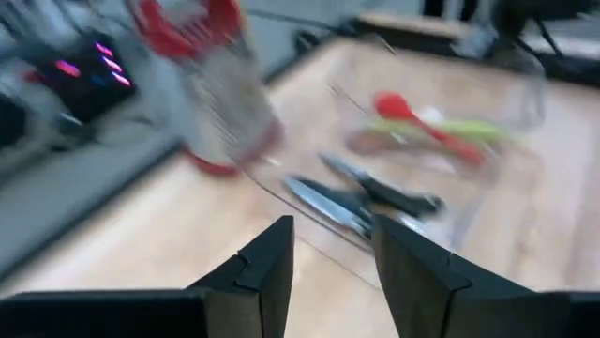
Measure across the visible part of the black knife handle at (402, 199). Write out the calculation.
Physical span ≈ 9.6 cm
Edges: (365, 189), (439, 210)
Span in pixels = √((439 − 365)² + (210 − 189)²) = 77 px
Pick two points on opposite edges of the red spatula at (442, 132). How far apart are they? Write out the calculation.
Physical span ≈ 18.8 cm
Edges: (375, 97), (481, 153)
Span in pixels = √((481 − 375)² + (153 − 97)²) = 120 px
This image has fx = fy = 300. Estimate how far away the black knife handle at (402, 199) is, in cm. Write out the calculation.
Distance = focal length × physical span / span in pixels = 300 × 9.6 / 77 = 37.4 cm
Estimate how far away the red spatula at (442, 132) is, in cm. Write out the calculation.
Distance = focal length × physical span / span in pixels = 300 × 18.8 / 120 = 47.0 cm
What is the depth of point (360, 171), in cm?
44.8
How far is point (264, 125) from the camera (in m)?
0.479
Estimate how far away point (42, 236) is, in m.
0.408
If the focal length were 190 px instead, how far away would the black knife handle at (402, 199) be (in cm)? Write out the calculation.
Distance = focal length × physical span / span in pixels = 190 × 9.6 / 77 = 23.7 cm
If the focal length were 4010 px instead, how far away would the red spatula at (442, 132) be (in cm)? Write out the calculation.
Distance = focal length × physical span / span in pixels = 4010 × 18.8 / 120 = 628.2 cm
